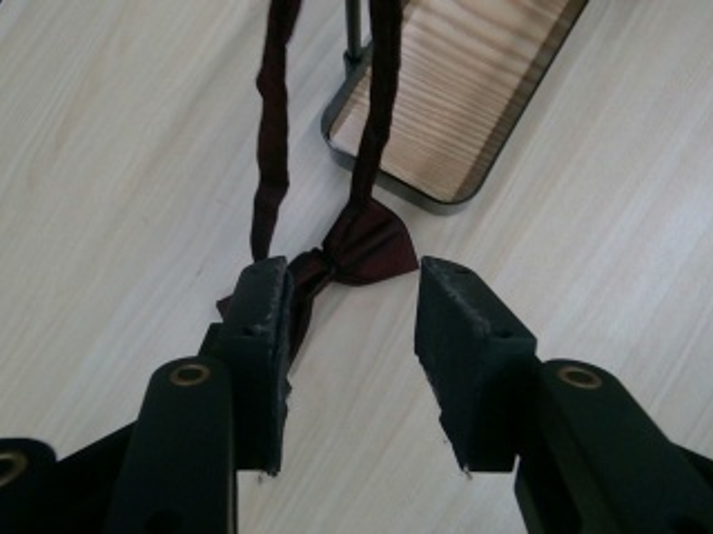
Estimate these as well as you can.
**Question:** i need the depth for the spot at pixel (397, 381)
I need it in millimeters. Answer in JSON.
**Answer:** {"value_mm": 284}

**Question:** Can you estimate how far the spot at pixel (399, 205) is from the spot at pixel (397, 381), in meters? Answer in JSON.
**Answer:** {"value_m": 0.105}

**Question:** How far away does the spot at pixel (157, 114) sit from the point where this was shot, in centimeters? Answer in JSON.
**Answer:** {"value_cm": 31.7}

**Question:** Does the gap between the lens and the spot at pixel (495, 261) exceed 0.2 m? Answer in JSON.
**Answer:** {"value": true}

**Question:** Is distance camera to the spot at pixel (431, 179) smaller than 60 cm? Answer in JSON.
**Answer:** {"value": true}

